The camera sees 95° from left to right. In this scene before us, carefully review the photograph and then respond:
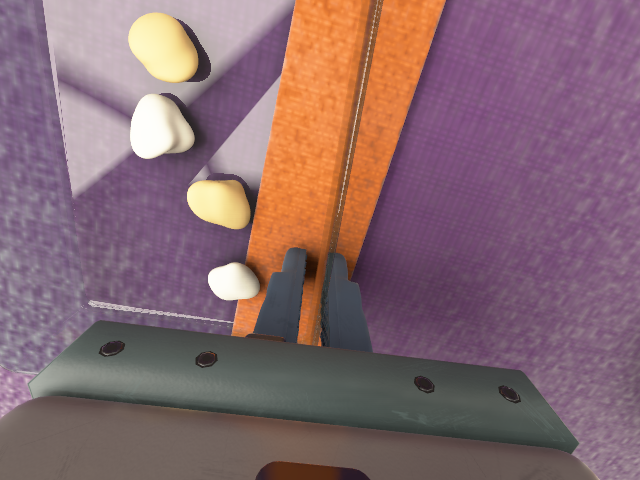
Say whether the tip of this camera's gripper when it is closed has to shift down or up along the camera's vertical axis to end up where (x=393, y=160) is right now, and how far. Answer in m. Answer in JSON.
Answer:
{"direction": "up", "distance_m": 0.054}

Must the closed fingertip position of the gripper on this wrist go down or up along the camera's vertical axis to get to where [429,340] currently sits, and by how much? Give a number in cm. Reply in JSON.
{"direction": "down", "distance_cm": 4.9}

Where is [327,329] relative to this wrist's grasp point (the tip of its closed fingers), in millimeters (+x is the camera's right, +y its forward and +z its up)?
(6, -59, -17)

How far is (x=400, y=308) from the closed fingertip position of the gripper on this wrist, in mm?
60

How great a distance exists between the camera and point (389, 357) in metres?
0.075

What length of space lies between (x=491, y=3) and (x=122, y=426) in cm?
18.4

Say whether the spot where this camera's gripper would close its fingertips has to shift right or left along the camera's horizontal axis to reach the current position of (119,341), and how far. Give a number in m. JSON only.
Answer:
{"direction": "left", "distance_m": 0.043}

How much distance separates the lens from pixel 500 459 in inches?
2.13

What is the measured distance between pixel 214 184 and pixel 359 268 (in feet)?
0.292

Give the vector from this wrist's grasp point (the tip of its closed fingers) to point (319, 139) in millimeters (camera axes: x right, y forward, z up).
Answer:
(3, -25, 62)

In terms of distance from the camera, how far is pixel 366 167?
0.470 feet

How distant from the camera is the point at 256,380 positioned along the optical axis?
6.3 cm

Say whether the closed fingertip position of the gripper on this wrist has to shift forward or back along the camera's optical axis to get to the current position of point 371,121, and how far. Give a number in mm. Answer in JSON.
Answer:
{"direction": "back", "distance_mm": 28}

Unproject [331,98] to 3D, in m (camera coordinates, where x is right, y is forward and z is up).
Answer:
(0.005, 0.132, 0.064)

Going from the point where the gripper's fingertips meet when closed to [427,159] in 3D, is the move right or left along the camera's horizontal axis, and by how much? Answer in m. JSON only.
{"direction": "right", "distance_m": 0.057}

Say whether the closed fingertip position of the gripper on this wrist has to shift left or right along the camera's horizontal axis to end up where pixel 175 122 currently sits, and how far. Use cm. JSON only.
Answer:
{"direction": "left", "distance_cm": 6.1}

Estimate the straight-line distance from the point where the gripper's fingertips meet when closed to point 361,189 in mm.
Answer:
49

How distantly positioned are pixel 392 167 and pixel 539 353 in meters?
0.158

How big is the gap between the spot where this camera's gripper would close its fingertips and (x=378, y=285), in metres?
0.040

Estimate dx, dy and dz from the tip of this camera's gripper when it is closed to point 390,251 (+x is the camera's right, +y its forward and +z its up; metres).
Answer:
(0.043, 0.001, 0.008)
